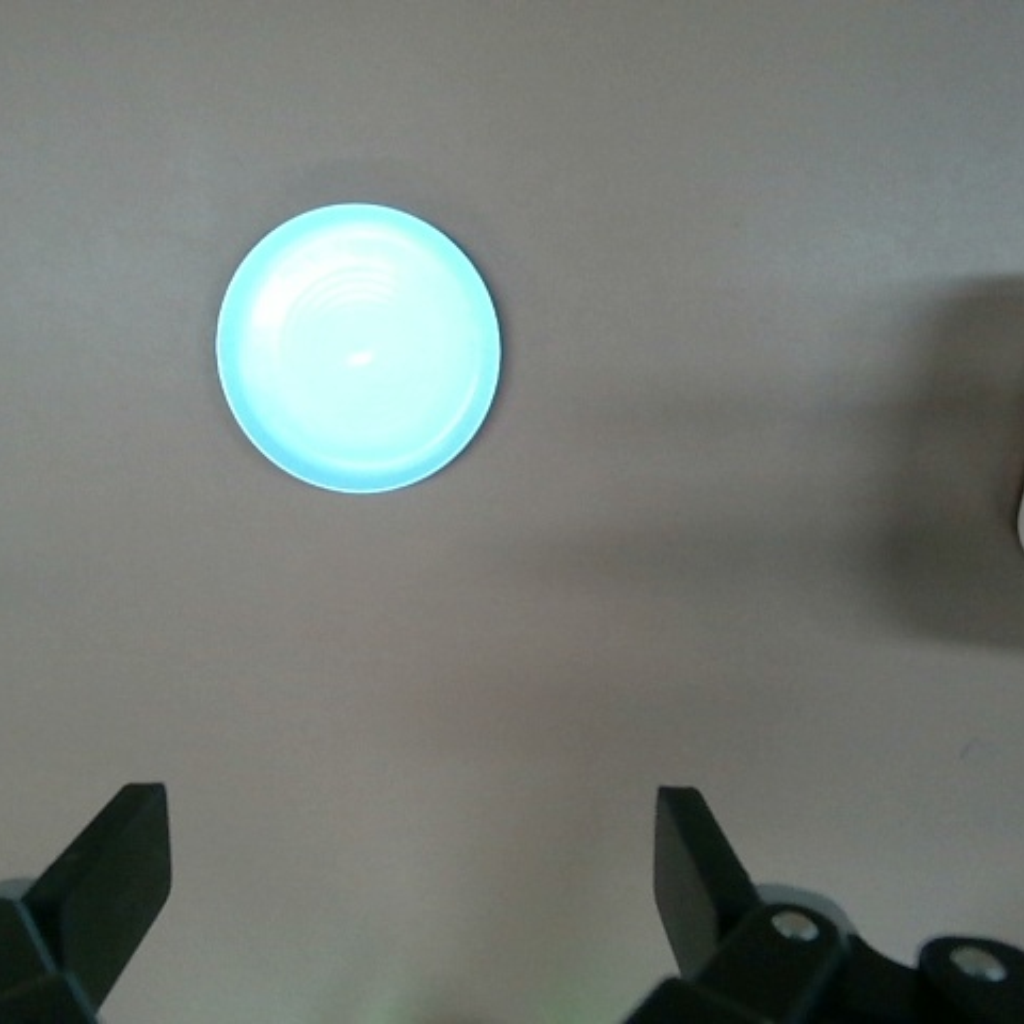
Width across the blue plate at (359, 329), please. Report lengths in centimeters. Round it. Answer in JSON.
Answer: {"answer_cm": 18}
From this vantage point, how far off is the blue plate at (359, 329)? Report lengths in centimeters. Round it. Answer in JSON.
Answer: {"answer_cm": 55}
